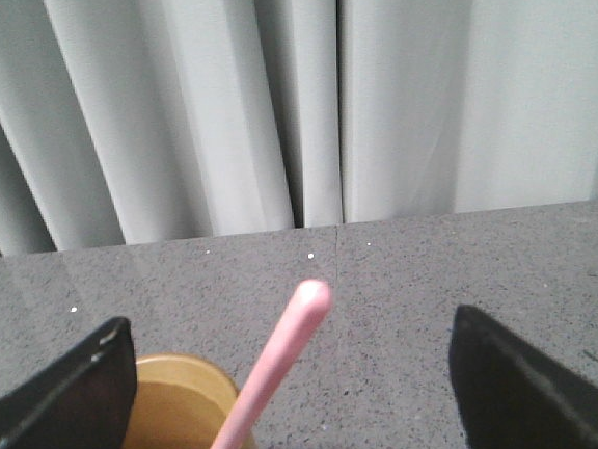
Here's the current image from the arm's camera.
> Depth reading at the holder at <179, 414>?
228 millimeters
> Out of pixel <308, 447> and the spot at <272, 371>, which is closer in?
the spot at <272, 371>
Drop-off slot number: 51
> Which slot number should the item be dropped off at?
The item should go to slot number 51.
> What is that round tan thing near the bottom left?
It looks like a tan cup or similar round container.
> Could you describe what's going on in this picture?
A pink stick-like object with a rounded end rises in front of a tan, cup-like container on a grey speckled surface. Two dark gripper fingers reach in from the lower corners, and pale grey vertical folds fill the background.
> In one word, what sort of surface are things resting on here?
Tabletop
